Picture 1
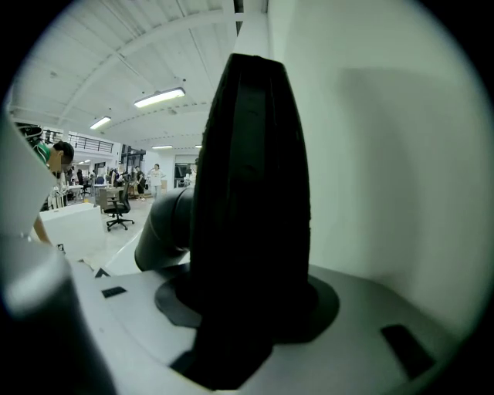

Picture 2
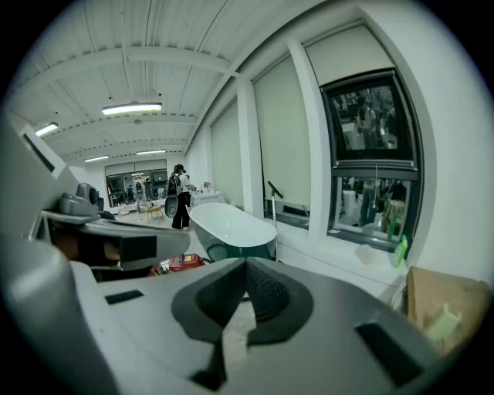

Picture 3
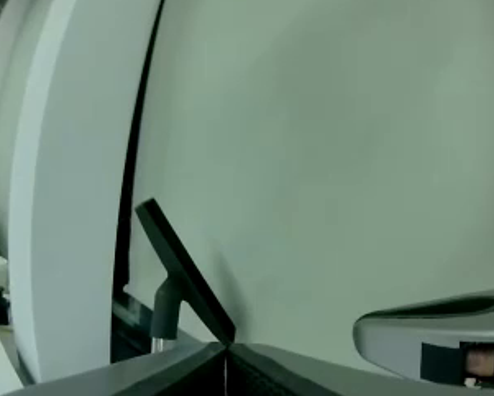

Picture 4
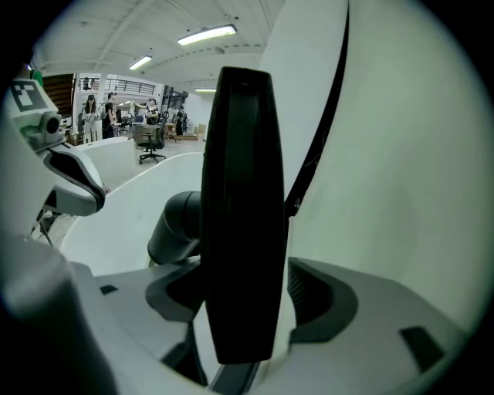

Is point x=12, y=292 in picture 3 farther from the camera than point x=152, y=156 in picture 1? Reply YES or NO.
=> NO
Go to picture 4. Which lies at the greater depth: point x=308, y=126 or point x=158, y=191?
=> point x=158, y=191
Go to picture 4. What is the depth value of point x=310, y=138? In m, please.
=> 0.27
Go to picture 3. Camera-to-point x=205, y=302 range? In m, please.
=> 0.35
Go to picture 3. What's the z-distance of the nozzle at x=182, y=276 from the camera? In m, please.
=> 0.34
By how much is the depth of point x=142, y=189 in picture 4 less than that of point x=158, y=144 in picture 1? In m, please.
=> 3.57
